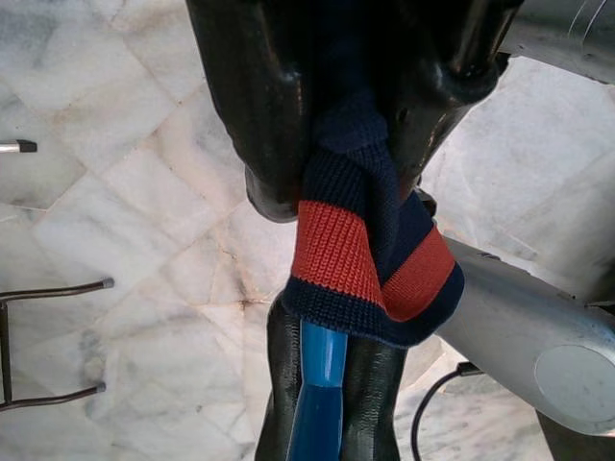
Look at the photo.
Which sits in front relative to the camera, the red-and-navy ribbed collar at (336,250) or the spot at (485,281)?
Pretty sure it's the red-and-navy ribbed collar at (336,250).
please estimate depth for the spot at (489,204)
Roughly 892 mm from the viewpoint.
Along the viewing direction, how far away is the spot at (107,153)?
The spot at (107,153) sits about 877 mm away.
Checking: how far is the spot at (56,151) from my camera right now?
Depth: 877 mm.
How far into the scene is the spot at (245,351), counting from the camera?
Around 1172 mm.
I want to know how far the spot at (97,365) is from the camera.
Approximately 1176 mm.
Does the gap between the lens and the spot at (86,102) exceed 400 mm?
yes
